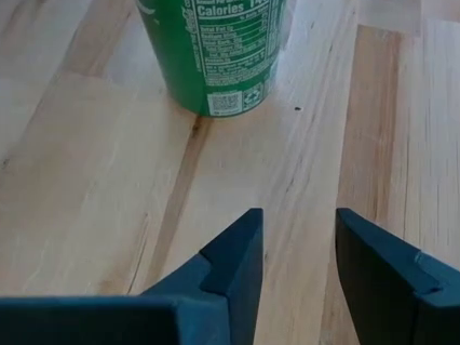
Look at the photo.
Which direction and how far sideways to align the fingertips with the green can located at (211, 34)? In inches, please.
left by 1.3 inches
Project the fingertip-to-green can located at (211, 34) vector onto the approach axis: how long is it? In inches, please.
about 1.8 inches
